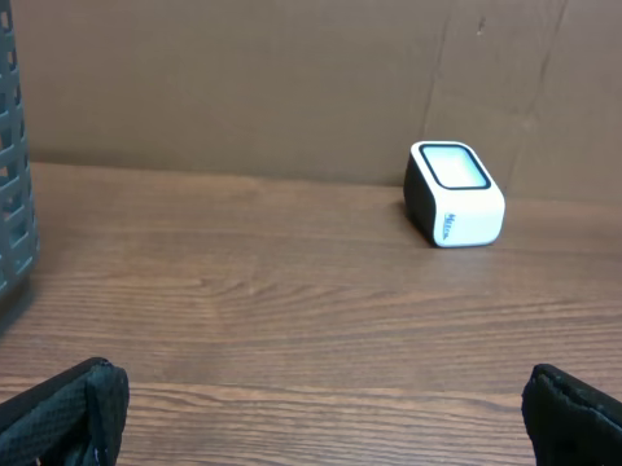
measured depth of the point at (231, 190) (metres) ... 0.577
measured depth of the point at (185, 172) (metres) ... 0.618
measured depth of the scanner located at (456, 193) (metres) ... 0.467
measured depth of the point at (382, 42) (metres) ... 0.539
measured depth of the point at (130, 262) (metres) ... 0.417
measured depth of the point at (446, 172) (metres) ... 0.491
